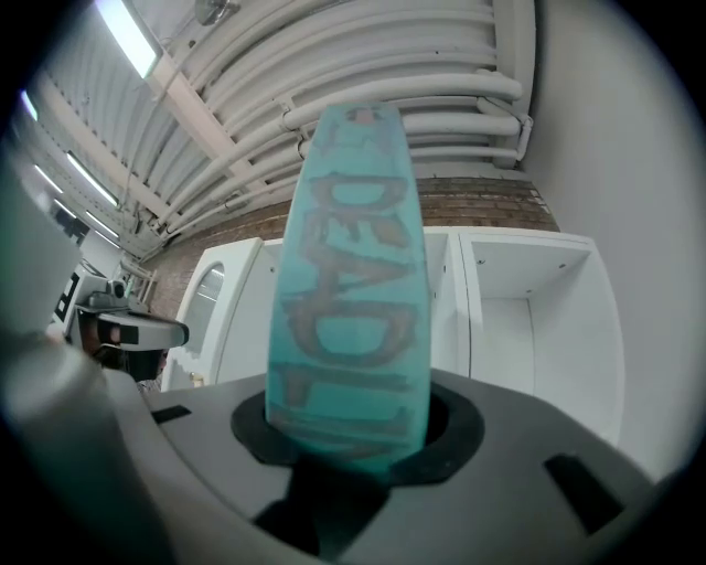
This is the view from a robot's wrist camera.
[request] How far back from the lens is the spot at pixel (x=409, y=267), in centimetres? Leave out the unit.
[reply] 6.2
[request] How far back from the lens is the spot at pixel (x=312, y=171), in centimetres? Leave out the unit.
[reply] 7.5
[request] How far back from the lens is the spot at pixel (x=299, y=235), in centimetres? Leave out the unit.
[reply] 6.7
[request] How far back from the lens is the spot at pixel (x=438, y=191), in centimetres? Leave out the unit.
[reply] 66.9
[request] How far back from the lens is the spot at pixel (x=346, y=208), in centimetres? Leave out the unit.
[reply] 7.0
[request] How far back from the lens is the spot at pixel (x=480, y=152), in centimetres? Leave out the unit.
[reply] 51.1
